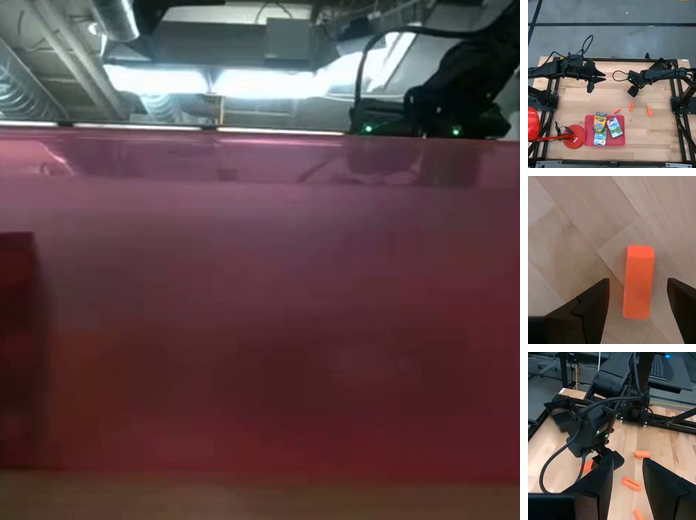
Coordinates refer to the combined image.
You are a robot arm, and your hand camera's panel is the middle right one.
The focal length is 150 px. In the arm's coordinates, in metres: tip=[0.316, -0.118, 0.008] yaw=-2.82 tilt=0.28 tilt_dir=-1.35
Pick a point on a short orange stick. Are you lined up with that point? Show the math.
Short orange stick: pixel (639, 282)
Where the gripper would land: (639, 283)
Error right in the image: about -0.001 m
Error up in the image: about 0.001 m
Image right, in the arm's axes = (cos(yaw), sin(yaw)) = (cos(-2.82), sin(-2.82)) = (-0.949, -0.316)
Image up, in the arm's axes = (-sin(yaw), cos(yaw)) = (0.316, -0.949)
Move = error right * image right + error up * image up = -0.001 * (-0.949, -0.316) + 0.001 * (0.316, -0.949) = (0.001, -0.001) m
Goal = tip + move = (0.316, -0.118) + (0.001, -0.001) = (0.317, -0.119) m
Length of the move = sqrt(0.001^2 + (-0.001)^2) = 0.001 m
Lined up (within 0.02 m)? 0.001 < 0.02, so yes
